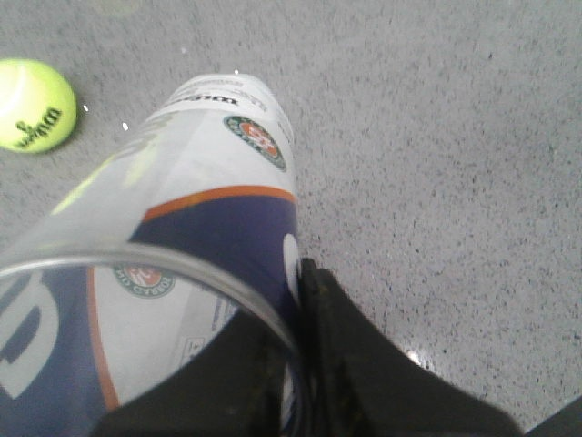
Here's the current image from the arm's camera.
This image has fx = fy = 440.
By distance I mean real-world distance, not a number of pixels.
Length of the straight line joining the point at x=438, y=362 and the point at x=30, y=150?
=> Measured in 3D, the distance from the point at x=438, y=362 to the point at x=30, y=150 is 0.327 meters.
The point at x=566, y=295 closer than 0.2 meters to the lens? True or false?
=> False.
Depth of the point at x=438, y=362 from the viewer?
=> Measured from the camera, the point at x=438, y=362 is 0.302 meters away.
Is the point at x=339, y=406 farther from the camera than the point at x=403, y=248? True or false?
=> False.
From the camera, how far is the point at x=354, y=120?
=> In camera coordinates, the point at x=354, y=120 has a depth of 0.362 meters.
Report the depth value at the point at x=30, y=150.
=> From the lens, the point at x=30, y=150 is about 0.331 meters away.
